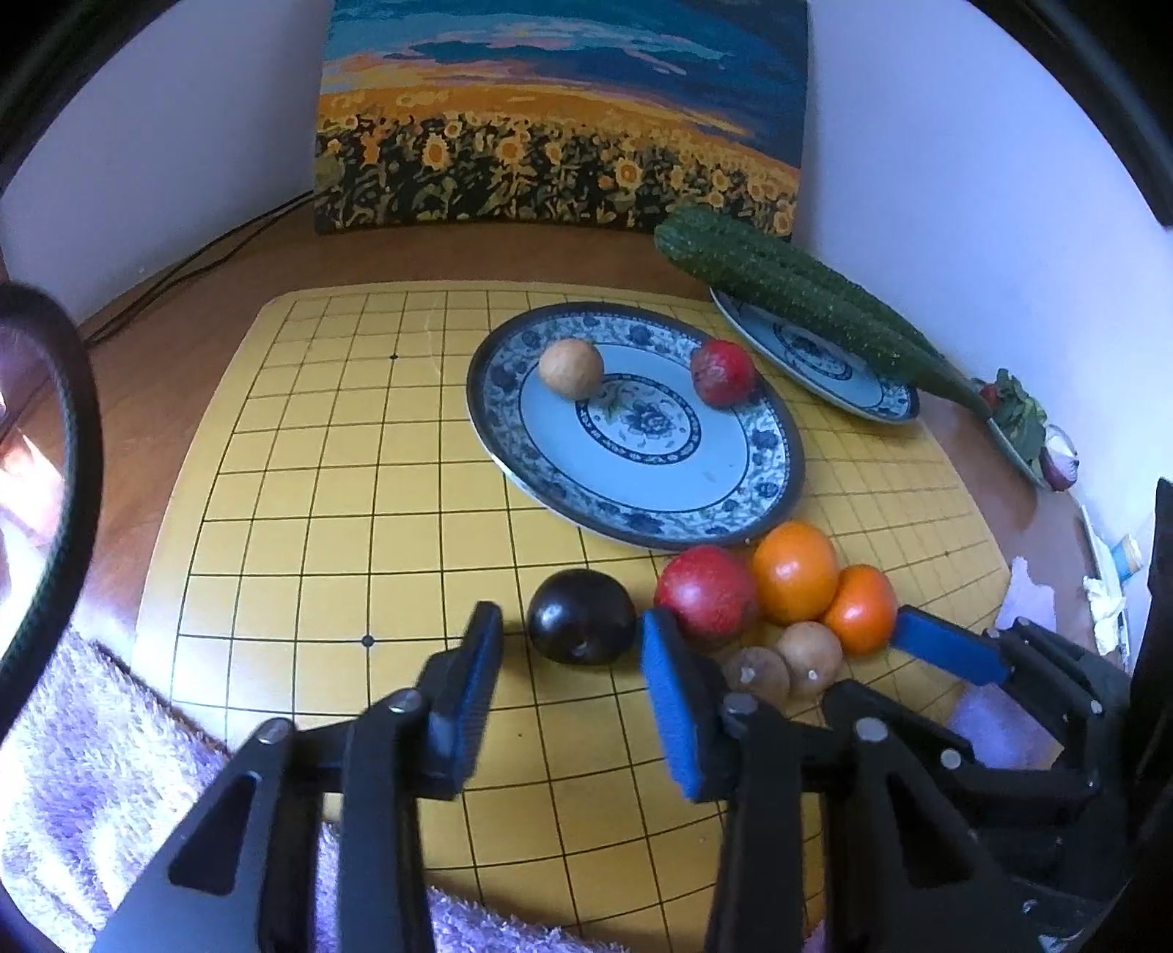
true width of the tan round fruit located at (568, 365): 1.0 inches.
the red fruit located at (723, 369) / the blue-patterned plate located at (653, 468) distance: 2.3 inches.
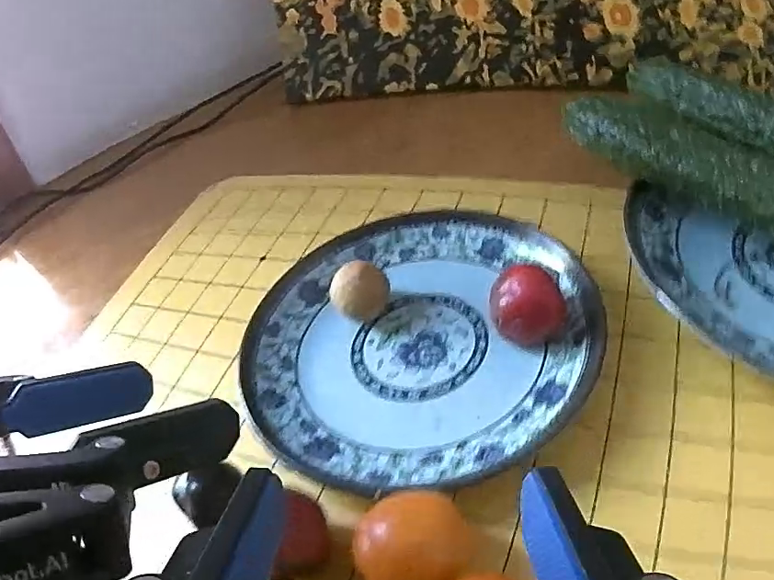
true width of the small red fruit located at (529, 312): 1.1 inches.
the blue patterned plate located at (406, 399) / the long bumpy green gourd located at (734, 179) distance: 6.5 inches.
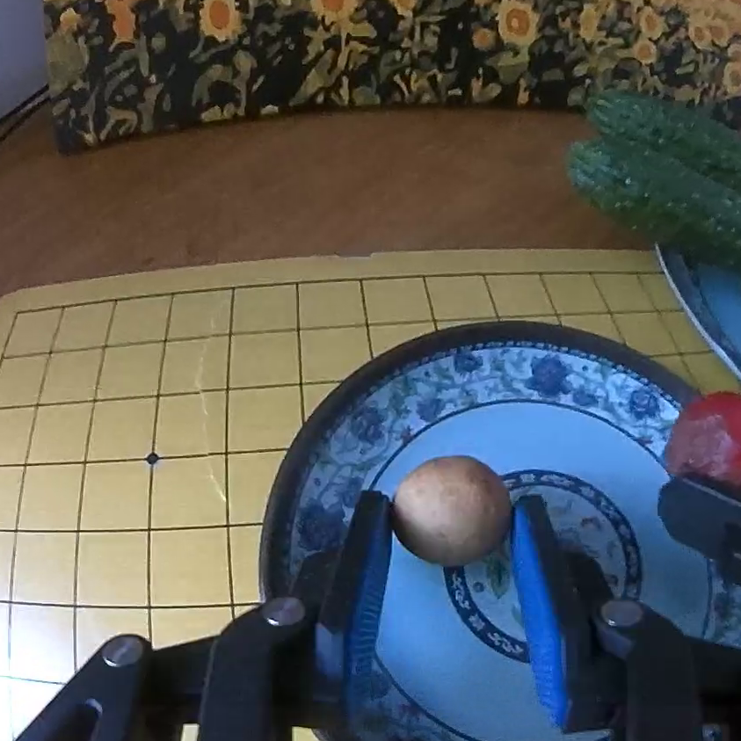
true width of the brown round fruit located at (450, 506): 1.0 inches.
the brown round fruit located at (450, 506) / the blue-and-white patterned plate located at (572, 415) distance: 2.7 inches.
